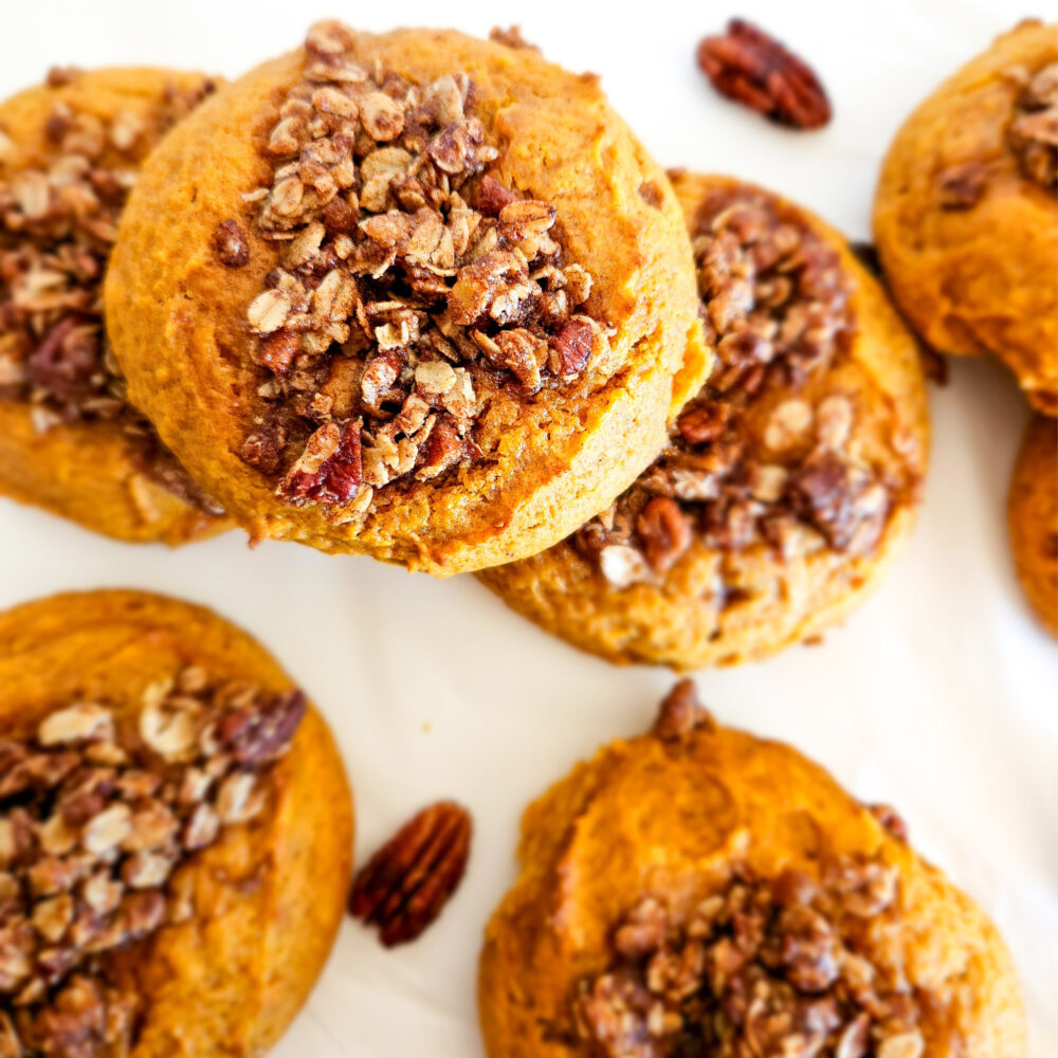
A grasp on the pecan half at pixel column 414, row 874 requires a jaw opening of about 1.4 cm.
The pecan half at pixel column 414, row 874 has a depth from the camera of 24.4 cm.
